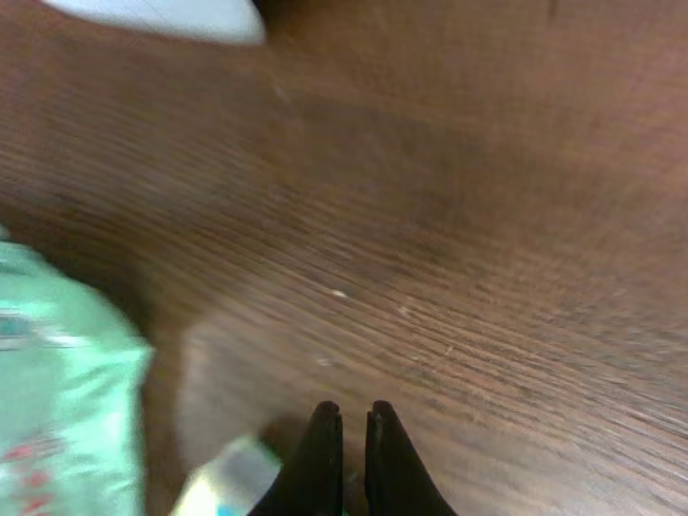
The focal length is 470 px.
Operator: Point [6, 135] or point [463, 50]: which one is nearer the camera?
Robot: point [463, 50]
Operator: What's the distance to point [144, 79] from the camera position?
Robot: ~6.2 in
Operator: Between point [188, 294] and point [23, 324], which is nearer the lens?
Robot: point [23, 324]
Operator: What's the depth of point [268, 467] in this frame?
Robot: ~5.4 in
Operator: How far away does point [549, 356] sit from the point where this was shot?
Robot: ~4.8 in
